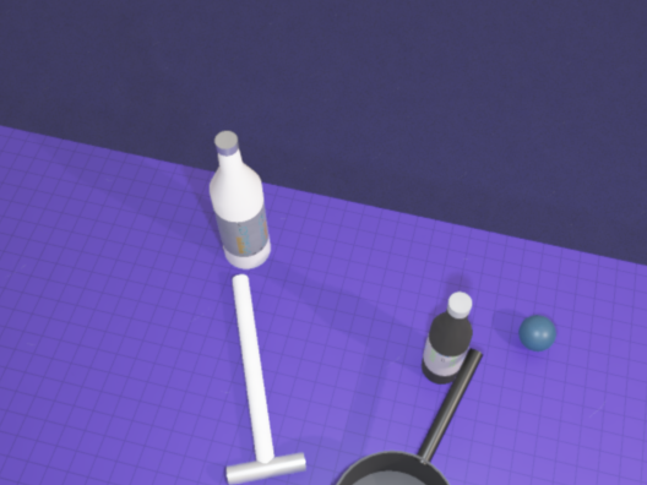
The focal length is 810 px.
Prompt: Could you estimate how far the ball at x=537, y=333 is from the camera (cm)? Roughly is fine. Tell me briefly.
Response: I'd estimate 122 centimeters.

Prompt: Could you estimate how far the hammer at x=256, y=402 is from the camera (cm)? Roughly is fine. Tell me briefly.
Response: I'd estimate 120 centimeters.

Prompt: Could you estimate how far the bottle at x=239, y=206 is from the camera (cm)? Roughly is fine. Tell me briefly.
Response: I'd estimate 117 centimeters.

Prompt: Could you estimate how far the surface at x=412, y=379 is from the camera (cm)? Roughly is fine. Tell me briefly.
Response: I'd estimate 124 centimeters.

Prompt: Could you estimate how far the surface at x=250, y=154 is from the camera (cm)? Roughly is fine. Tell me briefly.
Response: I'd estimate 243 centimeters.

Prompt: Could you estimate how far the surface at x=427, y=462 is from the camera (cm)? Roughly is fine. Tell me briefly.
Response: I'd estimate 108 centimeters.

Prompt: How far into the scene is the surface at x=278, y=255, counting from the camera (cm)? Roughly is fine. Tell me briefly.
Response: 135 centimeters from the camera.

